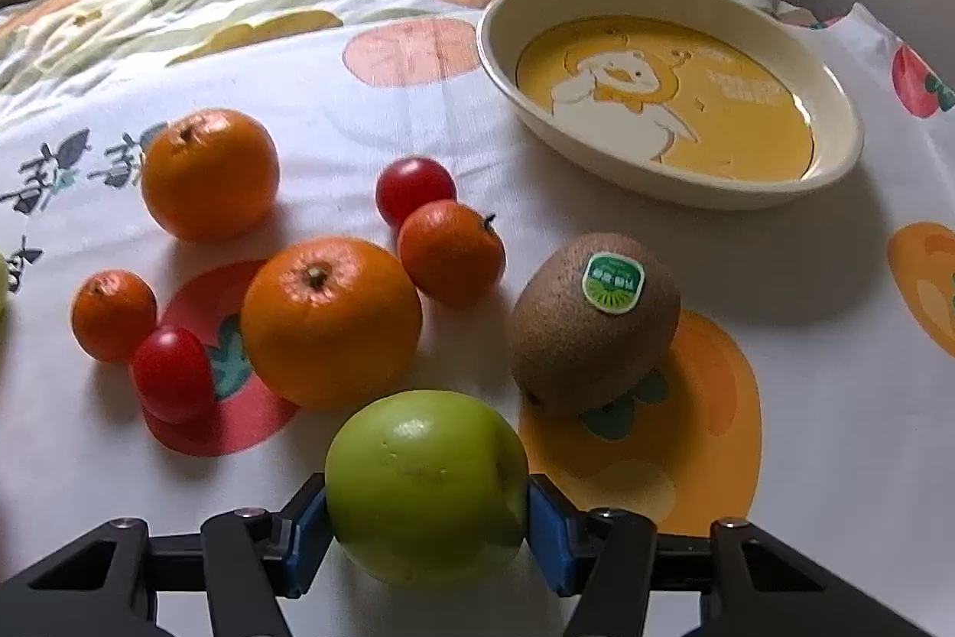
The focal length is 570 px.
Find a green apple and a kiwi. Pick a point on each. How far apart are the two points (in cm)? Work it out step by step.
Green apple: at (427, 485), depth ~ 11.4 cm
Kiwi: at (593, 320), depth ~ 16.3 cm
Difference in the image plane ~ 6.1 cm
Depth difference = 16.3 - 11.4 = 4.9 cm
Total distance = sqrt(difference in the image plane**2 + depth difference**2) = sqrt(6.1**2 + 4.9**2) = 7.8 cm
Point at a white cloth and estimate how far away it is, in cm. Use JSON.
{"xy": [876, 416], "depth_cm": 17.1}
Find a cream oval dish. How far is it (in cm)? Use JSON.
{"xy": [838, 171], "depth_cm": 18.5}
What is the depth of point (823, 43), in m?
0.296
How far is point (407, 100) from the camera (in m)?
0.275
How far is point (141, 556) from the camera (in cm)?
7.9
